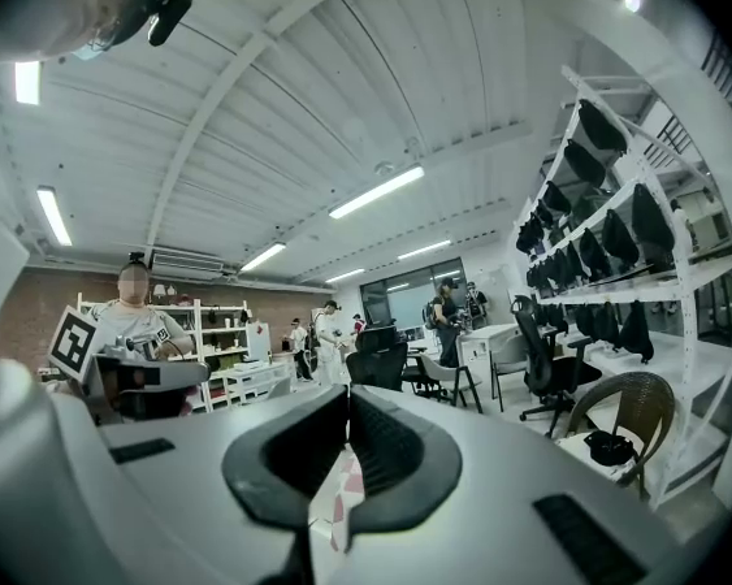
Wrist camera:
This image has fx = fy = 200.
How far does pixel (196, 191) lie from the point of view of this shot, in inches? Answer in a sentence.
Measured from the camera, pixel (196, 191) is 66.4 in away.

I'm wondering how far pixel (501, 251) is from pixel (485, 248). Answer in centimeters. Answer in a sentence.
Between pixel (485, 248) and pixel (501, 251), the distance is 39.1 cm.

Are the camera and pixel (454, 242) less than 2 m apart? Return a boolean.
False

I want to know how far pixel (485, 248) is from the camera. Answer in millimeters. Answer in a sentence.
The distance between the lens and pixel (485, 248) is 4417 mm.

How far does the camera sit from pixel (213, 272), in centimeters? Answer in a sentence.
Pixel (213, 272) appears at a camera distance of 325.6 cm.

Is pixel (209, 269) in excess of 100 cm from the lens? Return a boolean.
True

